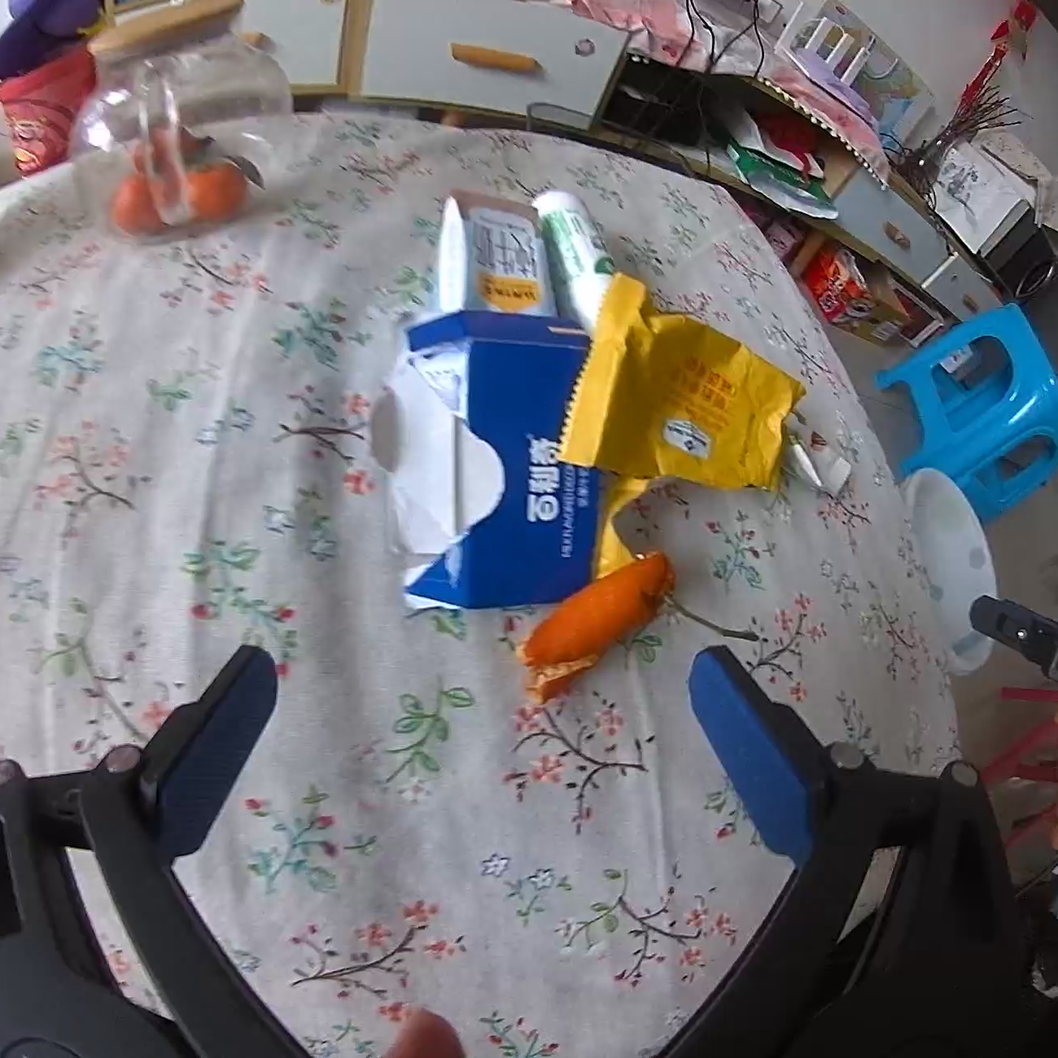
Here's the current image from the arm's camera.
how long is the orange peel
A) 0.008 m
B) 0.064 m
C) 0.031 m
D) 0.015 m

B)

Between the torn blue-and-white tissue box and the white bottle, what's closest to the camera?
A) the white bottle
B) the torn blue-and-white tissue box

B)

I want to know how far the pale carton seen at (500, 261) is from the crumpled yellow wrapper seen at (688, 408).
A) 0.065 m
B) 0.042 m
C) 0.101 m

C)

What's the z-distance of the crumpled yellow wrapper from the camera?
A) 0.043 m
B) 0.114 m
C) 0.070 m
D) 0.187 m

D)

